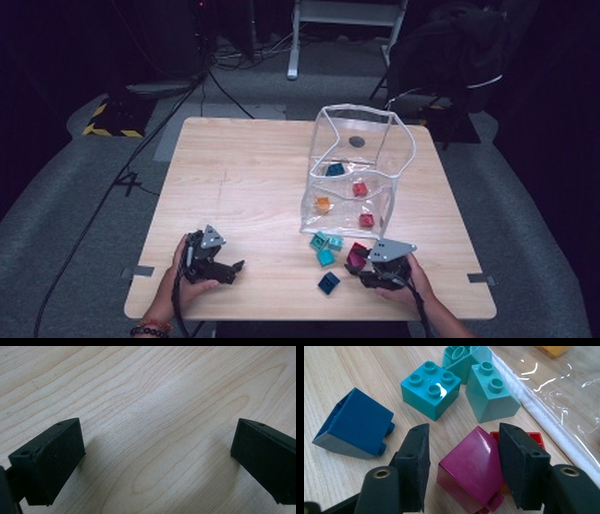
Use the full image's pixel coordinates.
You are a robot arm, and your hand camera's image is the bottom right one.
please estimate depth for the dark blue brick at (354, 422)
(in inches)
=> 4.2 in.
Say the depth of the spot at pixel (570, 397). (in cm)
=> 17.0 cm.
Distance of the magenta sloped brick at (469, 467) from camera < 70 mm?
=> No.
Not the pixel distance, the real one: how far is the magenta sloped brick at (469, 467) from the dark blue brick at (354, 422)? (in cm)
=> 6.9 cm.
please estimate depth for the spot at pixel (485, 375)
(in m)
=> 0.131 m.
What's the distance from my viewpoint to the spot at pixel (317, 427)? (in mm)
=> 131 mm.
